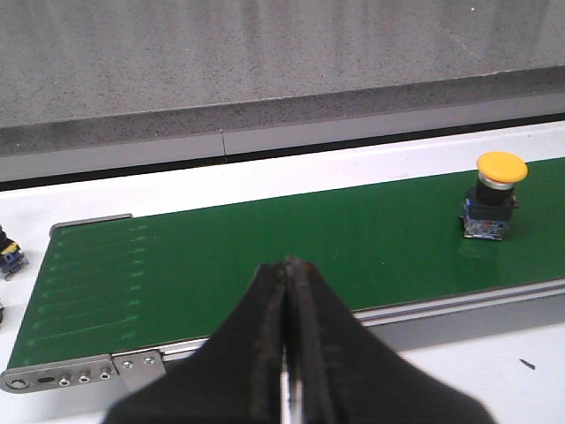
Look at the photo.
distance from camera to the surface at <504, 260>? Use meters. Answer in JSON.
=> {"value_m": 0.372}
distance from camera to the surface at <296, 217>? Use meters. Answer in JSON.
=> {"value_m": 0.423}
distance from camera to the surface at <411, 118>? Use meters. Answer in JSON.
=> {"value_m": 0.625}
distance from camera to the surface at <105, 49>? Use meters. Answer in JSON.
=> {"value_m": 0.694}
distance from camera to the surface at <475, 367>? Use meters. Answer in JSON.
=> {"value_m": 0.371}
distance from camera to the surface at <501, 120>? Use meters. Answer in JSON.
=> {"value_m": 0.660}
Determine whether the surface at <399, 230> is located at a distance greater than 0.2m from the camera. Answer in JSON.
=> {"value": true}
